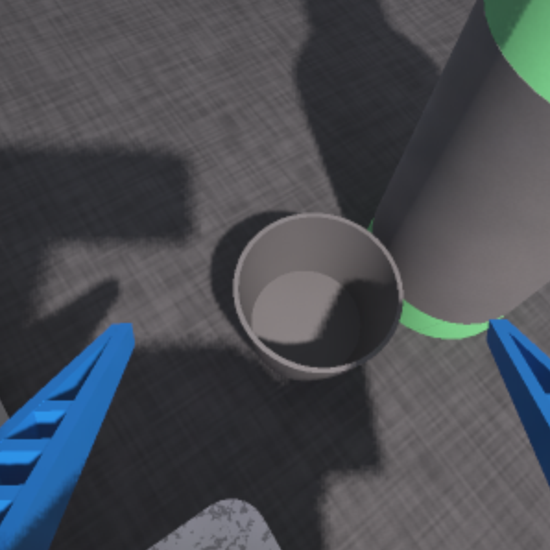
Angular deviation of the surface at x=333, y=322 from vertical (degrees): 90
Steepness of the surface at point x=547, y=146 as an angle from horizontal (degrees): 90
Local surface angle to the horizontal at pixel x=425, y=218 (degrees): 90
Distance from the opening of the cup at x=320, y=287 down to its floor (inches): 1.1
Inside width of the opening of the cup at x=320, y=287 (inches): 1.7
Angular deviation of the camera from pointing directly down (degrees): 24
